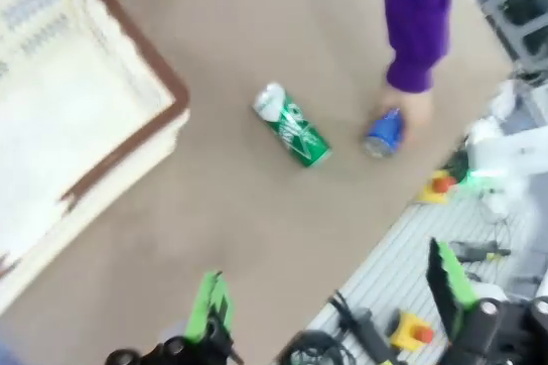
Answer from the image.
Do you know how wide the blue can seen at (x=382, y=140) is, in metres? Something like 0.052 m.
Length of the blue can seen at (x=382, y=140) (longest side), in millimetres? close to 92 mm
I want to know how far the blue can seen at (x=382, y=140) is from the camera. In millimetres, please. Around 582 mm.
